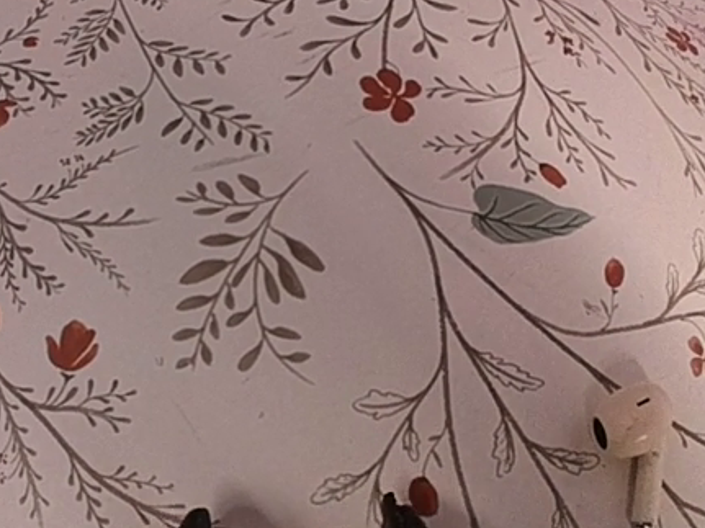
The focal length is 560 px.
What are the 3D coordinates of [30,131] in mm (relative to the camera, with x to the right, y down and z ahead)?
(-90, -37, 135)

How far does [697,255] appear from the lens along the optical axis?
135mm

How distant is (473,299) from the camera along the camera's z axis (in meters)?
0.124

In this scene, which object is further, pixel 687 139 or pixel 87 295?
pixel 687 139

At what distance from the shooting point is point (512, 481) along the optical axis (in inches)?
4.18

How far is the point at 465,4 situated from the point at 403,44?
0.034 m

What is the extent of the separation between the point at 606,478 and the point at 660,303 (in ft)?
0.154

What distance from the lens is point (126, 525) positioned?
0.312ft

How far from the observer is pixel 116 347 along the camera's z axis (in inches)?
4.38

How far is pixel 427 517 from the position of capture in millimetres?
102

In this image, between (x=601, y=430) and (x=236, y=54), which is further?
(x=236, y=54)

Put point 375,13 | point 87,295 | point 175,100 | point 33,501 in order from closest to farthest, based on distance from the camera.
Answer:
point 33,501 < point 87,295 < point 175,100 < point 375,13

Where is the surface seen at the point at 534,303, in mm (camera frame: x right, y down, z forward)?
(42, 9, 124)

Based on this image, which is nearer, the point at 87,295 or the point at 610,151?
the point at 87,295

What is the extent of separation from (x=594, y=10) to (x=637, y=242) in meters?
0.099

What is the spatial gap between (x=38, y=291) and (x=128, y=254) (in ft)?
0.078

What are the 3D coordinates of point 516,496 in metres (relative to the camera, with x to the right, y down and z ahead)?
(0.034, 0.047, 0.105)

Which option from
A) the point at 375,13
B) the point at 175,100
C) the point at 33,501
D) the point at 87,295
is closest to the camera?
the point at 33,501

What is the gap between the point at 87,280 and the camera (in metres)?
0.118

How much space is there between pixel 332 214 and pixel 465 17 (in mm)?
89

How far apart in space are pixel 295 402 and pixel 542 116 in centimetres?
10.5

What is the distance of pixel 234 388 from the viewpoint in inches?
4.34

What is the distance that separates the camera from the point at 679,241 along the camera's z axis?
0.136m
